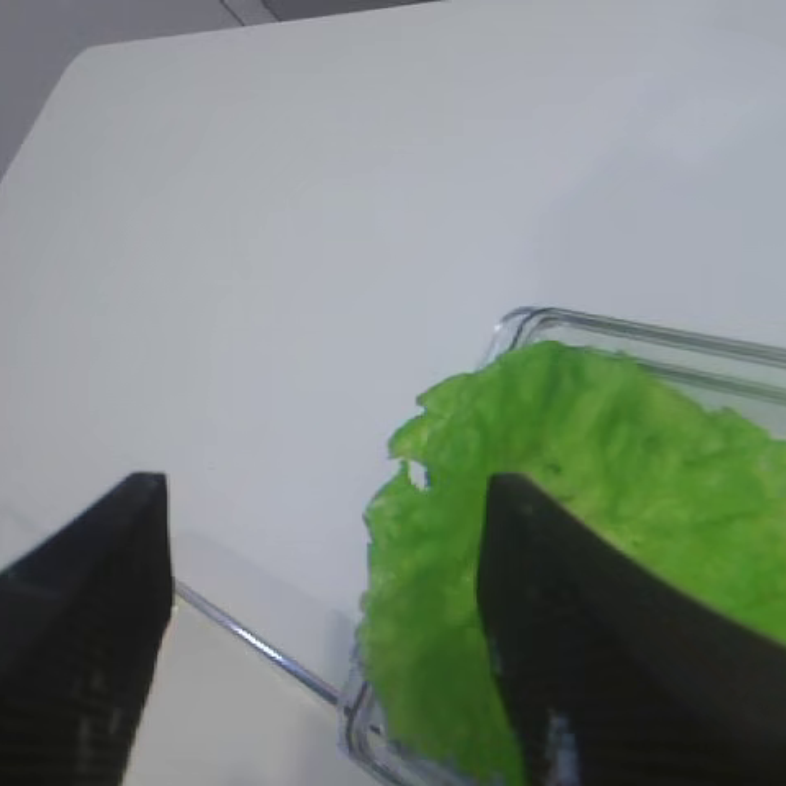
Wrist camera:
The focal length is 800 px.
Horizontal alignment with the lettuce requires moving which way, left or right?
right
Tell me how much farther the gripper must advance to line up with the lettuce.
7.9 cm forward.
